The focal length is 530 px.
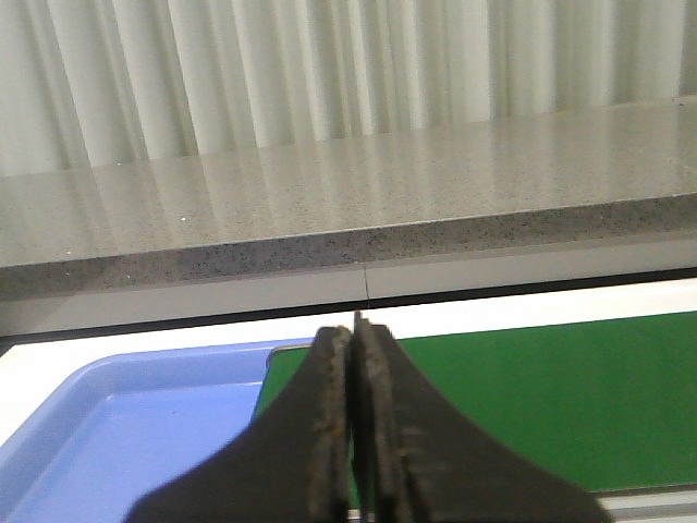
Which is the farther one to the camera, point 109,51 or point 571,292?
point 109,51

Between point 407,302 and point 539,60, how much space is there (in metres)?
0.64

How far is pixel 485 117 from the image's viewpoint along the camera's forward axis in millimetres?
1051

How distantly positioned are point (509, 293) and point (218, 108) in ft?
2.41

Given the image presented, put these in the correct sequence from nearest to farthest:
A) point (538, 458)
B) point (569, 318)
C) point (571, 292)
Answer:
point (538, 458)
point (569, 318)
point (571, 292)

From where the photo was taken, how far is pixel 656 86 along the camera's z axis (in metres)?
1.00

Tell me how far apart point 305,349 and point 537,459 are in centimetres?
17.3

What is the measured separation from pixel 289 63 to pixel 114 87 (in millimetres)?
355

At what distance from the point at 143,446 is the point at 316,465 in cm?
41.1

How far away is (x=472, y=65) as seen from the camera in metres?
1.03

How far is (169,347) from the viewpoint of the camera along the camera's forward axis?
0.57 metres

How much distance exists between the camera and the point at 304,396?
8.4 cm

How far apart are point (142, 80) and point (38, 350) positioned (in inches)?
25.13

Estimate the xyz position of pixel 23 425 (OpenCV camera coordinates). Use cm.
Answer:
(-24.6, 14.2, 40.6)

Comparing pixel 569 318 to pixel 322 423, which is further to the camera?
pixel 569 318

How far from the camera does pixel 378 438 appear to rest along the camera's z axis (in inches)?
3.04

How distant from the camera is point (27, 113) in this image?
1.08 metres

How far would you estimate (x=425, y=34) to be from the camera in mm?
1023

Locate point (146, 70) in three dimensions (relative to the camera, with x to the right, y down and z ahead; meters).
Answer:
(-0.397, -0.327, 1.053)

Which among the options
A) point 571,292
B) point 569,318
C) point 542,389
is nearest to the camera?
point 542,389

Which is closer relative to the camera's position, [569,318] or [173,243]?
[569,318]

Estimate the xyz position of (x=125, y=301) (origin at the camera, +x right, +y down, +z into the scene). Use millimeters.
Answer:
(-250, 72, 602)

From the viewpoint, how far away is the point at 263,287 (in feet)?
1.94
